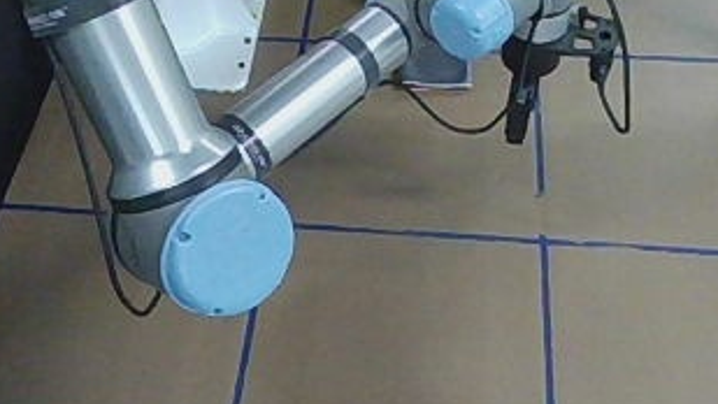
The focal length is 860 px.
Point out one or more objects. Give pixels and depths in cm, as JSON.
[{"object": "pink towel with white edge", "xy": [431, 66], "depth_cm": 143.0}]
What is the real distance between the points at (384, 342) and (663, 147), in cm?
56.1
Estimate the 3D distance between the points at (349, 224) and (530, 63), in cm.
36.8
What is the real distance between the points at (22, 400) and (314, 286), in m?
0.40
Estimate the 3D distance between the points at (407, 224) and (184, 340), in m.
0.36
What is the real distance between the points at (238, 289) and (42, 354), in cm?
54.1
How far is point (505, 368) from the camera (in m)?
1.12
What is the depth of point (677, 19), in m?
1.52
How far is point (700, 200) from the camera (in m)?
1.28
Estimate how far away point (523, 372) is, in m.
1.12
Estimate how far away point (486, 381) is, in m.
1.11
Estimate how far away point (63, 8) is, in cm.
62.3
